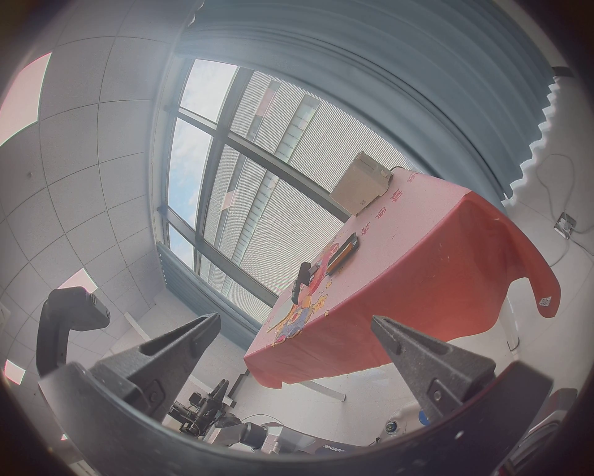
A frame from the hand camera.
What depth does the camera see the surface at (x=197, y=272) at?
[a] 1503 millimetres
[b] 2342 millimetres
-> [b]
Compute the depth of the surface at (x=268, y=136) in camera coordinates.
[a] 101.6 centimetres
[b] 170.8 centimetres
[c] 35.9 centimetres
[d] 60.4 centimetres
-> [a]
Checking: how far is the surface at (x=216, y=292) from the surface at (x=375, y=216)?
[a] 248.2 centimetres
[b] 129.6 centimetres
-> [a]
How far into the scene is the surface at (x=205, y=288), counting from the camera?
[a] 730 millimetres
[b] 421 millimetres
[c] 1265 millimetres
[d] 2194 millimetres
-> [d]
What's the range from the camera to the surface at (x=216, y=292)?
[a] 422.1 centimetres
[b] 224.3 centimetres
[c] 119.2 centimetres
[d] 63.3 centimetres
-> [b]
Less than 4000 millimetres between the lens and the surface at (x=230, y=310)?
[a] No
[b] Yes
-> [b]
